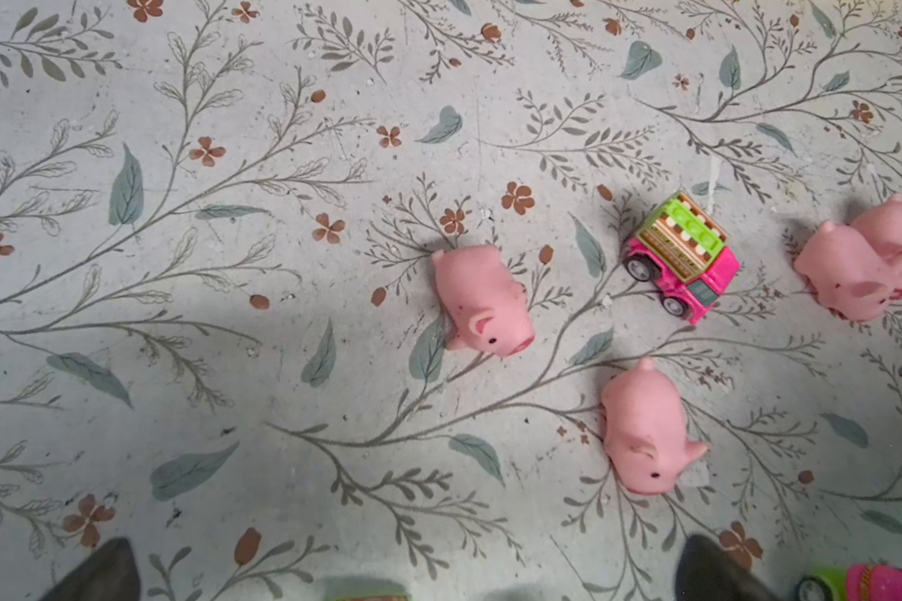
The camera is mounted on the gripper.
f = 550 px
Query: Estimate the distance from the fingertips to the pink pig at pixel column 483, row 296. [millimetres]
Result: The gap from the gripper tips to the pink pig at pixel column 483, row 296 is around 127mm.
